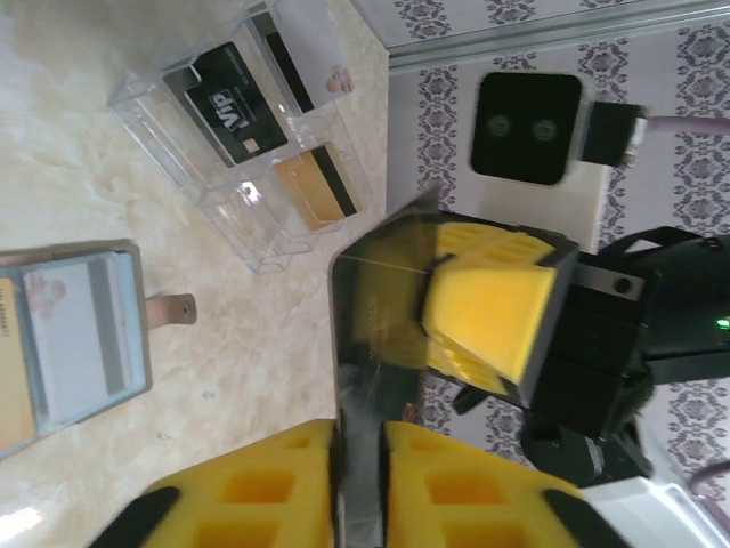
A list of the two items meant to run from right to left was accidentally written left to right. Which item heads that mistaken list, the white striped card at (80, 331) or the gold card at (319, 188)? Answer: the white striped card
From the camera's view, which side of the gold card at (319, 188) should I push, right or left, to slide it toward the white striped card at (80, 331)? Answer: right
Compared with the gold card at (319, 188), does the white striped card at (80, 331) have more room between it and the photo's bottom edge? Answer: no
Reading the picture as a north-up map, is the black VIP card at (228, 103) further north than the gold card at (319, 188)? Answer: yes
If both were the same real size, which would look bigger in the photo: the white striped card at (80, 331) or the gold card at (319, 188)? Answer: the white striped card
